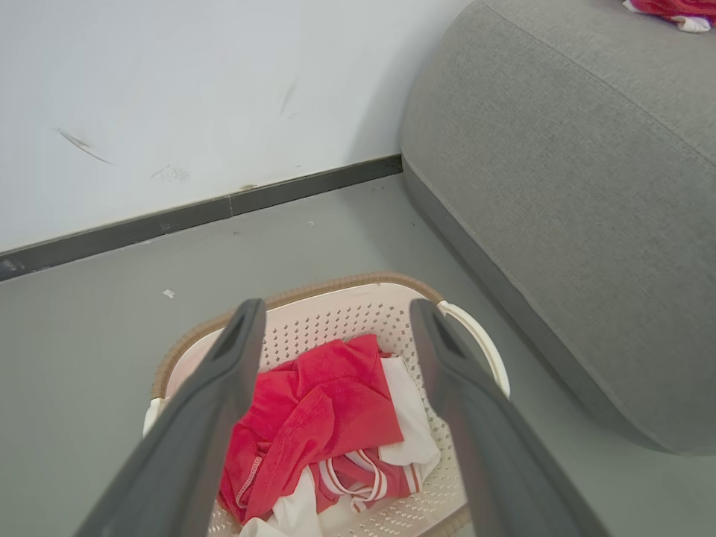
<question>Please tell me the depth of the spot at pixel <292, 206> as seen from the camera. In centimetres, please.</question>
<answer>It's about 60.8 cm away.</answer>
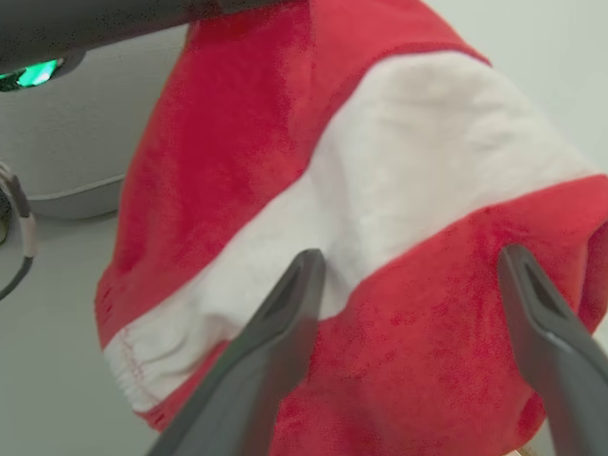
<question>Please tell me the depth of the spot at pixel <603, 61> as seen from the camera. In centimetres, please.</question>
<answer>It's about 45.6 cm away.</answer>
